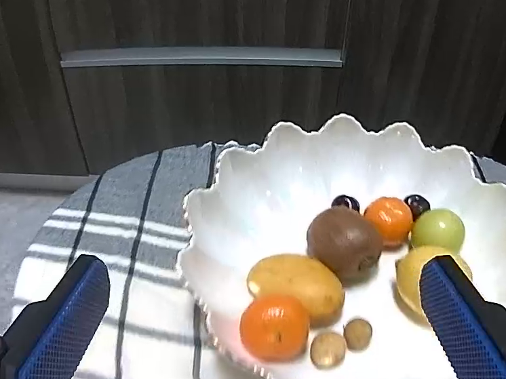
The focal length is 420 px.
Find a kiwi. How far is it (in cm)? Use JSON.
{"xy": [342, 241], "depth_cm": 31.0}
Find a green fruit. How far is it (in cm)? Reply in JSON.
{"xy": [437, 231], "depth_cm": 31.9}
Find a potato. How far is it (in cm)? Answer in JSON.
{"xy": [297, 285], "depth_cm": 29.0}
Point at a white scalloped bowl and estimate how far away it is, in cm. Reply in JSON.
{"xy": [269, 180], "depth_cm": 38.3}
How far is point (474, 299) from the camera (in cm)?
8.6
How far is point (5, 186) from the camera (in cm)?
101.5
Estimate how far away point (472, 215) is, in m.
0.35
